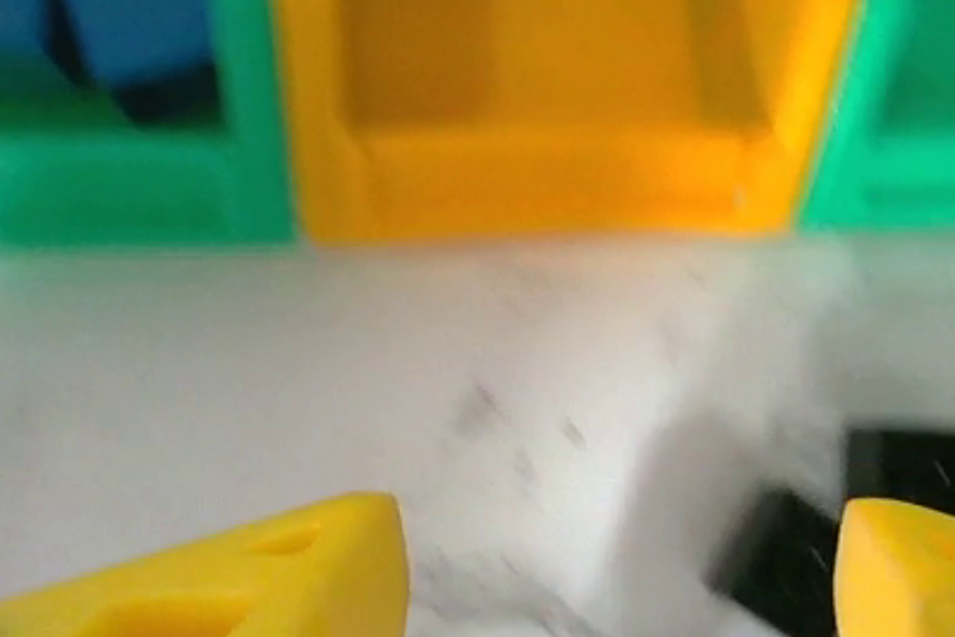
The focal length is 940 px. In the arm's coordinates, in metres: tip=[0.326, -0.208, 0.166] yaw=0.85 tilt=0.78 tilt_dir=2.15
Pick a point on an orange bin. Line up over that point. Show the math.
Orange bin: at (546, 197)
Spot straight below the gripper: (472, 497)
Error right in the image ≈ 0.010 m
Error up in the image ≈ 0.070 m
Image right, in the arm's axes = (cos(yaw), sin(yaw)) = (cos(0.85), sin(0.85)) = (0.660, 0.751)
Image up, in the arm's axes = (-sin(yaw), cos(yaw)) = (-0.751, 0.660)
Move = error right · image right + error up · image up = 0.010 · (0.660, 0.751) + 0.070 · (-0.751, 0.660) = (-0.046, 0.054) m
New position = tip + move = (0.326, -0.208) + (-0.046, 0.054) = (0.280, -0.154) m
Length of the move = √((-0.046)² + 0.054²) = 0.071 m
Lined up already (within 0.02 m)? 0.071 ≥ 0.02, so no
